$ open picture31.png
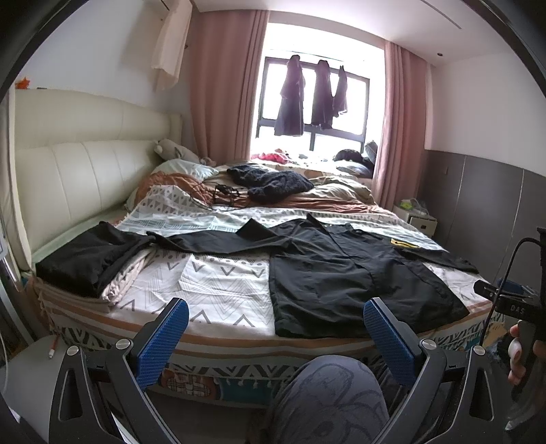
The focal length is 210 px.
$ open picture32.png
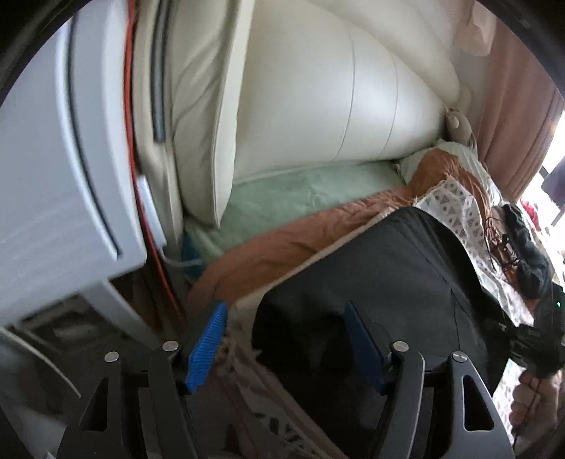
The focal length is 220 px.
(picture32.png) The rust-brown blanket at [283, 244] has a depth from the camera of 1 ft.
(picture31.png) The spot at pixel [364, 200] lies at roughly 5 ft from the camera.
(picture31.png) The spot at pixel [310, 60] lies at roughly 7 ft from the camera.
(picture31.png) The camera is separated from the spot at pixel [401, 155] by 6 ft.
